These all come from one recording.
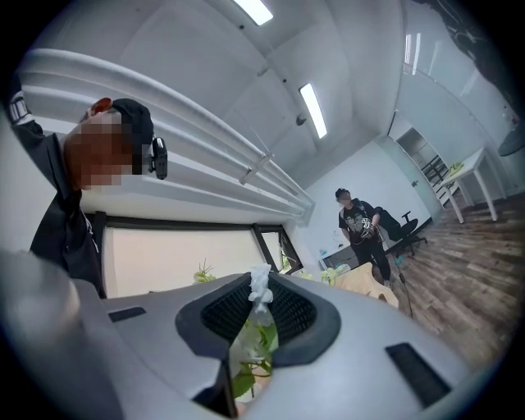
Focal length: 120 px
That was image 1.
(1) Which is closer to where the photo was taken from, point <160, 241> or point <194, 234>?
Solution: Point <160, 241>
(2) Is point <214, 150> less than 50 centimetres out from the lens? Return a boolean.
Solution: False
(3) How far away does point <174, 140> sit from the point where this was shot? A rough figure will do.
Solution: Roughly 59 centimetres
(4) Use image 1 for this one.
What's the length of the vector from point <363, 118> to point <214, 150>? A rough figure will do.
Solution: Roughly 376 centimetres
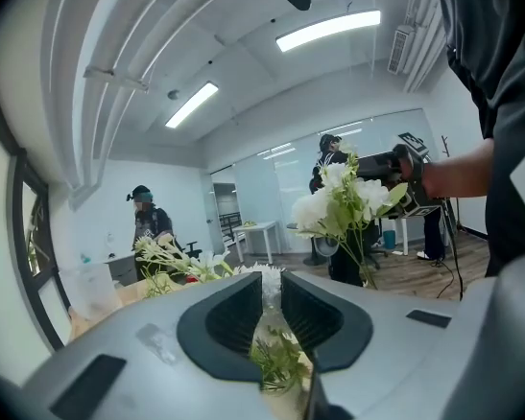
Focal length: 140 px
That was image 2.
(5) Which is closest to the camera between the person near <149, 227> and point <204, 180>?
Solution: The person near <149, 227>
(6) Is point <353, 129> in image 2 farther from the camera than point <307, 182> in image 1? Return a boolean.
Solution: False
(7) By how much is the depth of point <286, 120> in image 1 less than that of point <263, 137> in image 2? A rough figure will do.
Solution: 93 centimetres
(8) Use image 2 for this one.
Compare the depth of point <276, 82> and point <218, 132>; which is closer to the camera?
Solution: Point <276, 82>
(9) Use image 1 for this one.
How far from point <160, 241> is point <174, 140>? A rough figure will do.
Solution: Roughly 75 centimetres
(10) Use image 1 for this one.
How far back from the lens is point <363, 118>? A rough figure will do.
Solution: Roughly 219 centimetres
